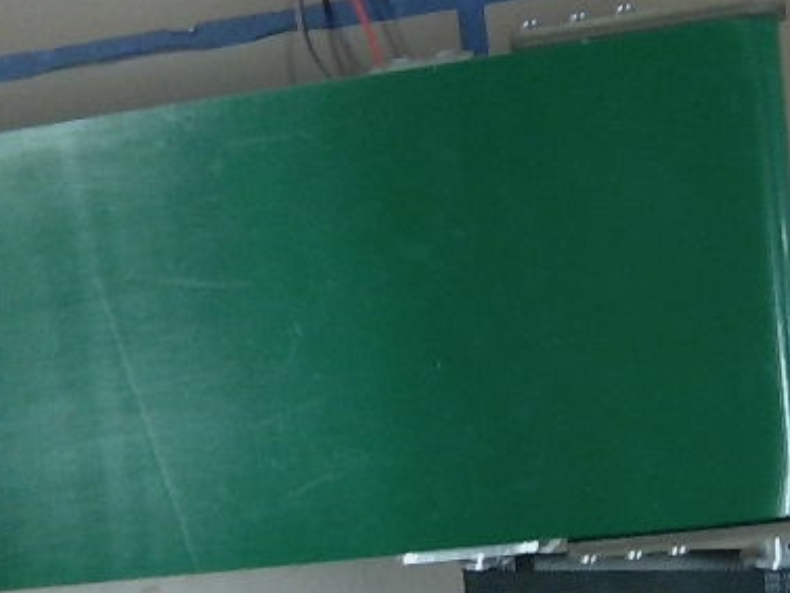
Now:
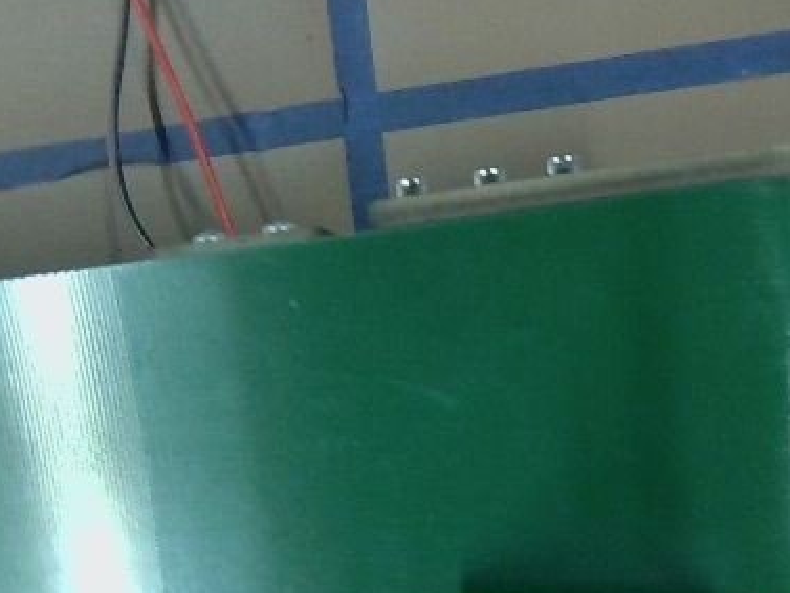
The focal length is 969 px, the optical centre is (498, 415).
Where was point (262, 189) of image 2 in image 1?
[400, 47]
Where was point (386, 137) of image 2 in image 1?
[487, 8]
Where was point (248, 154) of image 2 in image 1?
[390, 21]
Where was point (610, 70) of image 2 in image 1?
out of view
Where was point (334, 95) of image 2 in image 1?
out of view
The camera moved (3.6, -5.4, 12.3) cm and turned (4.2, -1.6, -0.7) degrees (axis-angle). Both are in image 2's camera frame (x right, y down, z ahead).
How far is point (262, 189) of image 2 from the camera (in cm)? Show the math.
Same point in image 1: (400, 47)
Lens distortion: small
With the camera's turn undone = (400, 47) rotated by (-4.2, 1.6, 0.7) degrees = (433, 126)
Disparity in x = 433 - 262 = 171 px
Pixels from centre = 433 - 498 = -65 px
Depth = (focal length · move right - pixels from centre · move ahead) / disparity = (969 · 3.6 - (-65) · 12.3) / 171 = (3488.4 - (-799.5)) / 171 = 4287.9 / 171 = 25.1 cm
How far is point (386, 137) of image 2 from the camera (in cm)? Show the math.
Same point in image 1: (487, 8)
Lens distortion: small
With the camera's turn undone = (487, 8) rotated by (-4.2, 1.6, 0.7) degrees = (518, 89)
Disparity in x = 518 - 386 = 132 px
Pixels from centre = 518 - 498 = 20 px
Depth = (focal length · move right - pixels from centre · move ahead) / disparity = (969 · 3.6 - 20 · 12.3) / 132 = (3488.4 - 246) / 132 = 3242.4 / 132 = 24.6 cm
